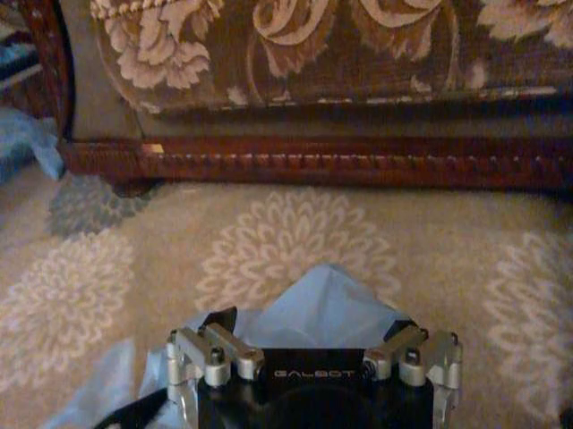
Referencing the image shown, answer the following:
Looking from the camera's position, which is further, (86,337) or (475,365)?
(86,337)

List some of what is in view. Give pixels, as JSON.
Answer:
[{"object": "bag", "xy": [326, 296]}]

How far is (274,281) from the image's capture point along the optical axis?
0.649 metres

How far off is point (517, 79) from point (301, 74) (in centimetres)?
32.6

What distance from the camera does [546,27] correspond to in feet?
1.311

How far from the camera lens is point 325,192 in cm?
78.1

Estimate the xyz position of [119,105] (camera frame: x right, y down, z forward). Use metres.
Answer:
(-0.398, -0.205, 0.678)

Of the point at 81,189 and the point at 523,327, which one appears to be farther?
the point at 81,189

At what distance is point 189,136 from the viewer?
70.8 centimetres

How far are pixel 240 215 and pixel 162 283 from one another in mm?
227

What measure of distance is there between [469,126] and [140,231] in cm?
81.0

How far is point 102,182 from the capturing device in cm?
93.7

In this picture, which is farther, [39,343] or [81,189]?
[81,189]

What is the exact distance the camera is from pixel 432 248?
64.5 cm

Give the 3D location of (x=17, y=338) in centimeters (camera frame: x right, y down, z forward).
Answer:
(-59.3, 19.1, 63.2)

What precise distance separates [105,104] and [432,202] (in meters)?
0.808

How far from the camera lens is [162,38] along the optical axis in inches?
19.91

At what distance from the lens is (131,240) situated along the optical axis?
0.772 metres
